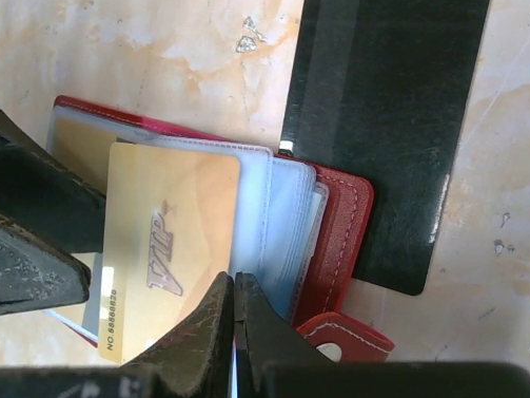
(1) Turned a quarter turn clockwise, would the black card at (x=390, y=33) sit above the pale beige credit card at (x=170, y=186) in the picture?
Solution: no
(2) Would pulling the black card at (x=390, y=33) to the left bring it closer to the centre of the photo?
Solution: yes
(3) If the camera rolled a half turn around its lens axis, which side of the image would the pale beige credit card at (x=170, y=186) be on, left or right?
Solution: right
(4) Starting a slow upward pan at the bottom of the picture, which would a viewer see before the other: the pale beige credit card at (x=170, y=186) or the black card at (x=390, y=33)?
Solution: the pale beige credit card
